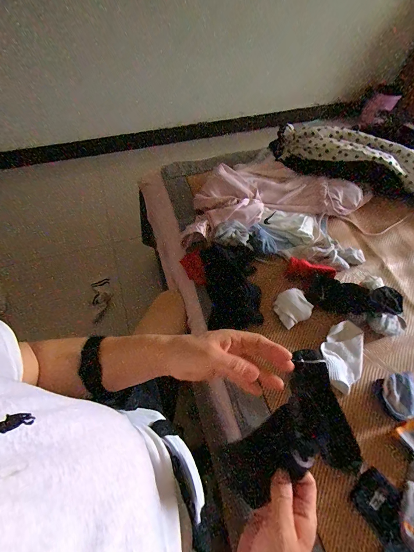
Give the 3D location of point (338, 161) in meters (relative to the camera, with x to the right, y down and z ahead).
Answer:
(0.396, -0.344, 0.785)

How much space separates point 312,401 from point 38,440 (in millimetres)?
509

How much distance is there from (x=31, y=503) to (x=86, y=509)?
0.043 metres

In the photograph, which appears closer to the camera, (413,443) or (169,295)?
(413,443)

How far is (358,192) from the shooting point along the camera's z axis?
0.775 metres

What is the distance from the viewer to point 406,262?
71.8 centimetres

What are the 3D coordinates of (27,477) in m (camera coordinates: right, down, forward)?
(-0.114, 0.128, 0.166)

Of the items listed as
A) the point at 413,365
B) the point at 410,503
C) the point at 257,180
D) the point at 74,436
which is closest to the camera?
the point at 74,436

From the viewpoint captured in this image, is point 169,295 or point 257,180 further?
point 257,180

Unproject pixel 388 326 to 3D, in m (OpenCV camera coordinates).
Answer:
(0.392, 0.110, 0.564)

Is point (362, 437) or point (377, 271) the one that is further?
point (377, 271)

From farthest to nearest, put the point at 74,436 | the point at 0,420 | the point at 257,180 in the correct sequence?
the point at 257,180 > the point at 74,436 > the point at 0,420

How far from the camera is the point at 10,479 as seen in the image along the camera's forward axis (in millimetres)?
159

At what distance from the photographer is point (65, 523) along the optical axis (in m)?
0.173

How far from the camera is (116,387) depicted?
1.156 ft

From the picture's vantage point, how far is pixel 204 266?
0.688 m

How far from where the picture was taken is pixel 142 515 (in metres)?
0.220

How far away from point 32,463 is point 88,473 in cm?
4.4

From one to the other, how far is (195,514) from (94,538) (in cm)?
22.9

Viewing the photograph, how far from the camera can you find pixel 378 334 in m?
0.573

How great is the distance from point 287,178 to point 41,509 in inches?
33.48

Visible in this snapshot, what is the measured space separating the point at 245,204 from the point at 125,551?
2.161 ft

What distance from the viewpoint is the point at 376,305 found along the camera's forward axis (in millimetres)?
579
